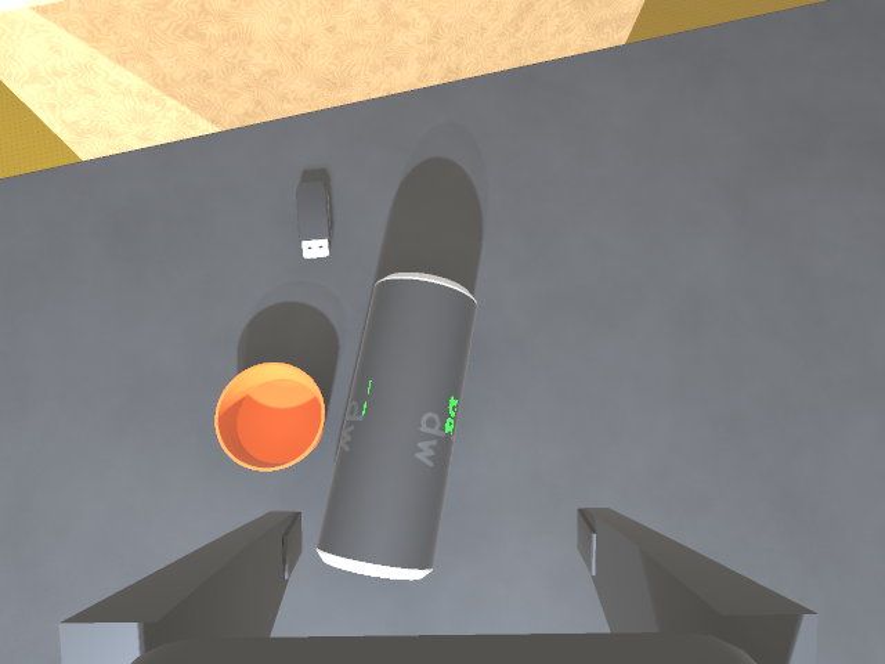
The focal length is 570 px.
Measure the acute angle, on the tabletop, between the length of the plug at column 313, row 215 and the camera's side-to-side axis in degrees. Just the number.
83

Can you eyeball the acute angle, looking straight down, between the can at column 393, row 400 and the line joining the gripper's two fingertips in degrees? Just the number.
79

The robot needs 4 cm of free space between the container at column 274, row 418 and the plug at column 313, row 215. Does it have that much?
yep

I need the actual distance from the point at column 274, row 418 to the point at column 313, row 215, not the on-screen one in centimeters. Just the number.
11

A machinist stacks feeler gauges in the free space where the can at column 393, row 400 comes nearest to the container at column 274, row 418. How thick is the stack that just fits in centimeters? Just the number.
1

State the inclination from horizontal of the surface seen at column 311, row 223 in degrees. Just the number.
0

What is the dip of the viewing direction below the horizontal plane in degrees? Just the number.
74

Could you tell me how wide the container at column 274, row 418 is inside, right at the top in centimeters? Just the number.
5

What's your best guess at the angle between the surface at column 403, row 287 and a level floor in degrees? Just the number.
23

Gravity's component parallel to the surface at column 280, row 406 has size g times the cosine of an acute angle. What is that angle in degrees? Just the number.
90

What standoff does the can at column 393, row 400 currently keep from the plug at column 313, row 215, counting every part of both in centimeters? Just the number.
4

